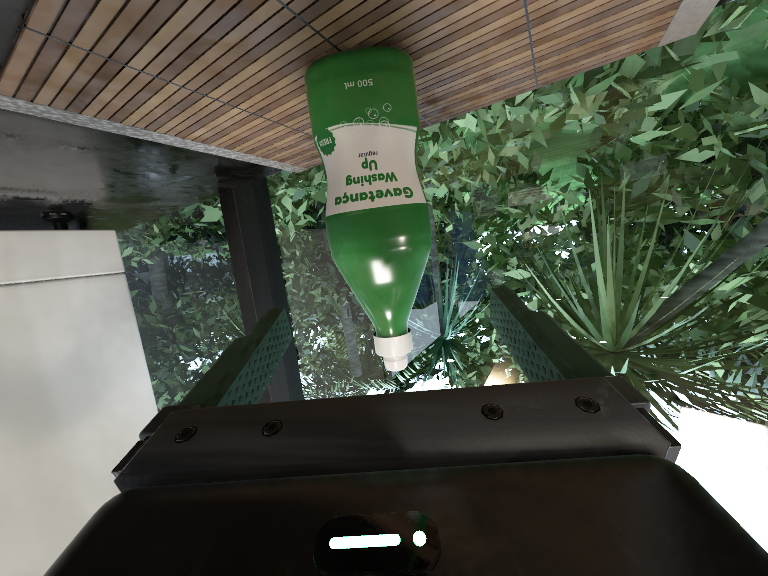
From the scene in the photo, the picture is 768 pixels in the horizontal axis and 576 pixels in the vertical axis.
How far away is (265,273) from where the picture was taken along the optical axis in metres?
0.62

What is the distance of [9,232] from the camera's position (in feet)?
1.46

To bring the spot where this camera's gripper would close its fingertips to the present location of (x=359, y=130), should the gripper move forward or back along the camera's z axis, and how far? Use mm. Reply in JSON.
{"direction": "forward", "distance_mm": 30}

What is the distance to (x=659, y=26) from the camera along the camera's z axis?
0.684 feet

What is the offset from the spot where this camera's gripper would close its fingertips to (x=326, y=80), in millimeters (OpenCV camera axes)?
(-39, -149, 29)

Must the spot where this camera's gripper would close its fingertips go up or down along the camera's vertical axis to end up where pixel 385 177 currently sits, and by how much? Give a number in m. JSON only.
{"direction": "up", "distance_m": 0.089}

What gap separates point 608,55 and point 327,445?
338 mm

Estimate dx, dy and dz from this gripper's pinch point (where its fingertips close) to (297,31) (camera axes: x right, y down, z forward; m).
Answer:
(-0.052, -0.163, 0.008)

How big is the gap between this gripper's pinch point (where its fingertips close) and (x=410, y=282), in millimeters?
57

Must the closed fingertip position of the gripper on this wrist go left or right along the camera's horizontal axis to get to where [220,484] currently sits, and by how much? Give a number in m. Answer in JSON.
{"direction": "left", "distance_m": 0.034}

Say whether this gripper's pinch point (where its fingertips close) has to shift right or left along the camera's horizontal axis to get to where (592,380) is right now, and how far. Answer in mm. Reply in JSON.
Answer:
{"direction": "right", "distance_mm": 48}

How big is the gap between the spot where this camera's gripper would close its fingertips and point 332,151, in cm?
11.9

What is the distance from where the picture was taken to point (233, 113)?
25.0 cm

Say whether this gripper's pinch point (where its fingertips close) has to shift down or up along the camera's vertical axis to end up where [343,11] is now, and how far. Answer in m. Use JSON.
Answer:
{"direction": "up", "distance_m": 0.164}

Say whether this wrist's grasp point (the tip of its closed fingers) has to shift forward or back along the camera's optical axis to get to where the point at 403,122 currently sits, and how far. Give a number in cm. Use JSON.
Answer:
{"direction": "forward", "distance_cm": 3.2}

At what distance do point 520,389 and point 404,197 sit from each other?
156 millimetres

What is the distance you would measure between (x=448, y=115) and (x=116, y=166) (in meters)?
0.38

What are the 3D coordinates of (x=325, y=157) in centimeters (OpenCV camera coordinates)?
(-4.1, -9.1, 20.5)

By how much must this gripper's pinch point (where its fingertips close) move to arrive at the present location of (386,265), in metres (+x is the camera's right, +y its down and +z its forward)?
(0.000, -0.030, 0.044)

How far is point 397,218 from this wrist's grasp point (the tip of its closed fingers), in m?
0.07
